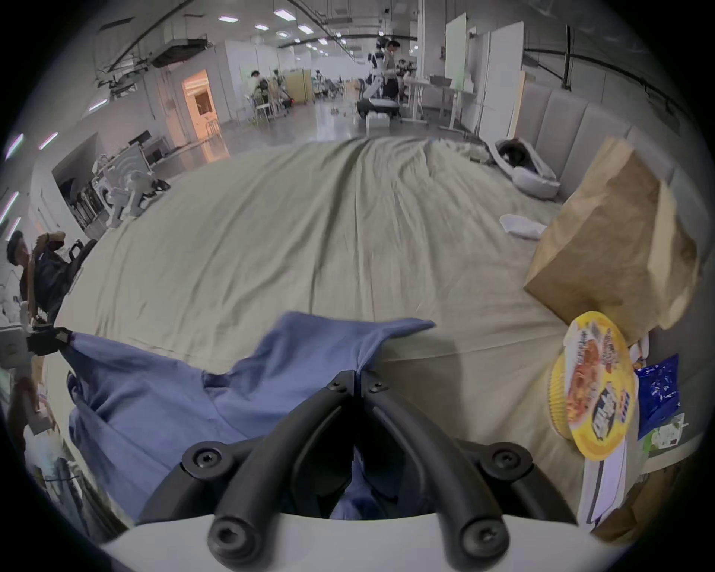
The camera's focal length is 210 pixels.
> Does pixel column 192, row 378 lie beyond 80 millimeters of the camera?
Yes.
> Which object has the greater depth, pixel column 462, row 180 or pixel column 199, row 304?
Pixel column 462, row 180 is farther.
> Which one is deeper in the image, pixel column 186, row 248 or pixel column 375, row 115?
Pixel column 375, row 115.
